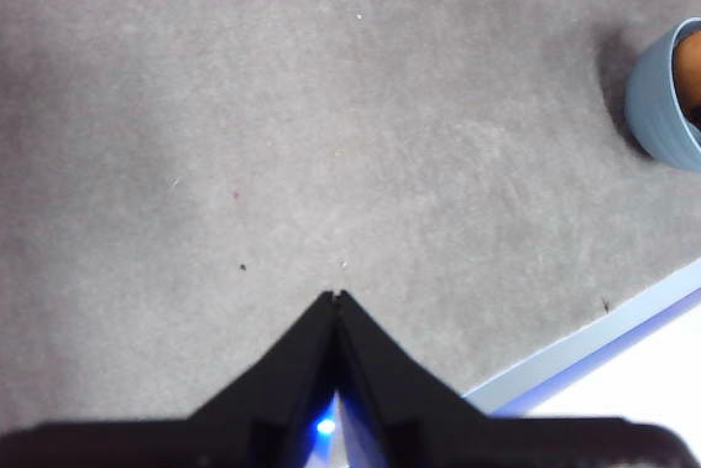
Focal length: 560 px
my fingertips and the bowl near (663, 110), less than 480 millimeters apart?
yes

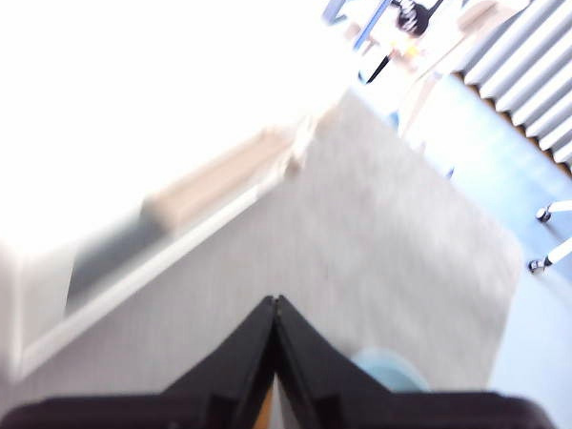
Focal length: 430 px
my fingertips and the oven near (77, 184), less than 200 millimeters apart?
yes

